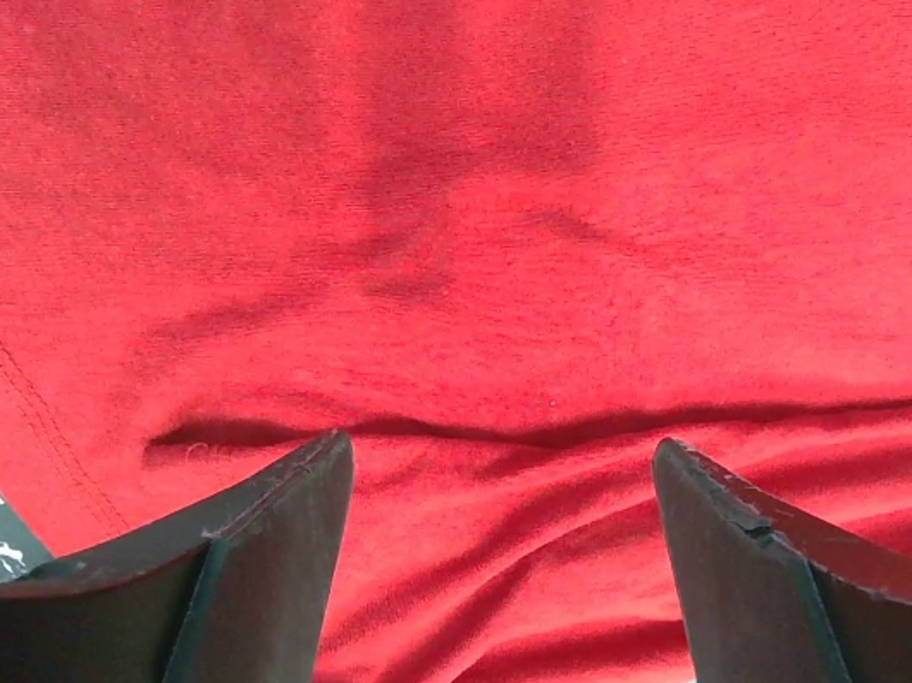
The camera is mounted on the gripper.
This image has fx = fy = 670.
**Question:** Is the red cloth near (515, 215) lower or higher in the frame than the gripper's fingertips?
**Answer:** Higher.

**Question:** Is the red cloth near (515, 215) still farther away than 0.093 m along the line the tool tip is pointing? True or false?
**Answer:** False.

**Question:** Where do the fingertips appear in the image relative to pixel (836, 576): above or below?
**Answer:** Above.

